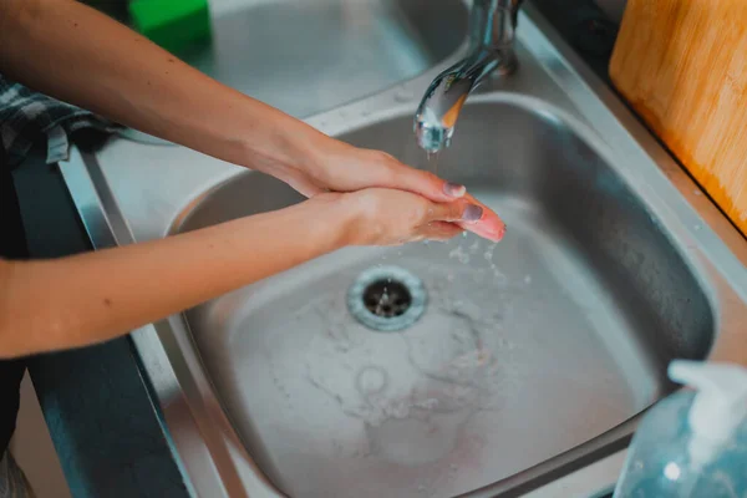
Question: What distance is the drain strainer from the camera at? In centimetres, please.
Answer: 103.9 centimetres

Question: Estimate how far from the lens point 486,249 is. In centimetres, please.
Answer: 106.2 centimetres

Question: Kindly provide the distance between point 486,249 and the drain strainer @ 386,299. In centimetres, please.
Answer: 10.8 centimetres

Question: the depth at point 718,142? In centimetres, please.
Answer: 87.7 centimetres

